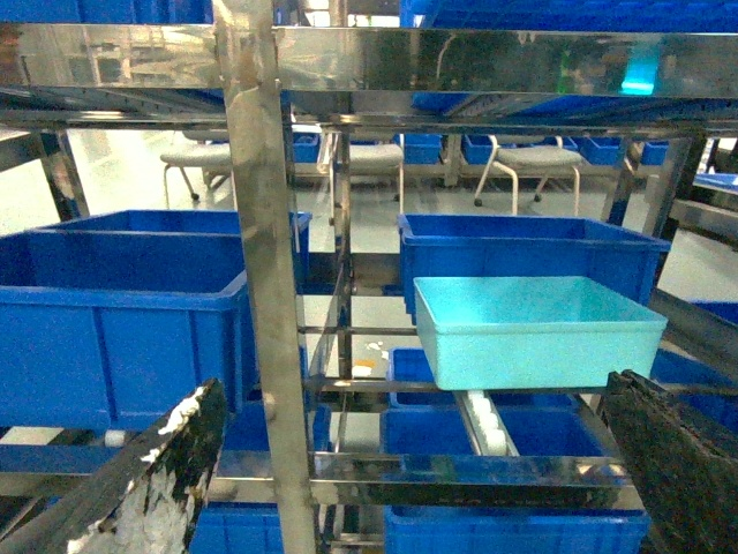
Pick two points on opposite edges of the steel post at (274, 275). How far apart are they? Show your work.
True size ≈ 3.7 cm
Edge pixels: (246, 278), (293, 274)
Size in the image = √((293 - 246)² + (278 - 274)²) = 47 px
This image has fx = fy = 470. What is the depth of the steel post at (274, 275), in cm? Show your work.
Distance from the camera = focal length × true size / size in the image = 470 × 3.7 / 47 = 37.0 cm
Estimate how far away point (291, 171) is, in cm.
34.4
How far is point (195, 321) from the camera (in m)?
0.49
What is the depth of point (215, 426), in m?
0.09
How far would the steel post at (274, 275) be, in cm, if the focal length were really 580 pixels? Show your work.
Distance from the camera = focal length × true size / size in the image = 580 × 3.7 / 47 = 45.7 cm
